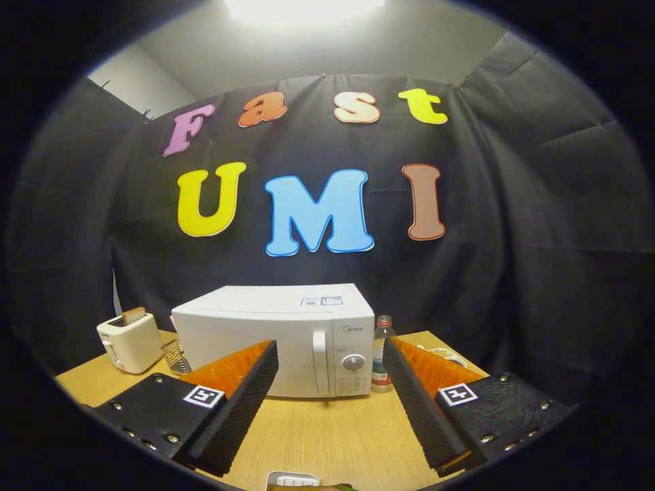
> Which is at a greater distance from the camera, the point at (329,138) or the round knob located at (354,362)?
the point at (329,138)
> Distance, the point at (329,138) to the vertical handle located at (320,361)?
78cm
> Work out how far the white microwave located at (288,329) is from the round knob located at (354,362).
13cm
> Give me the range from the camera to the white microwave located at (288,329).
34cm
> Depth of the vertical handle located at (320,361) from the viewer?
33cm
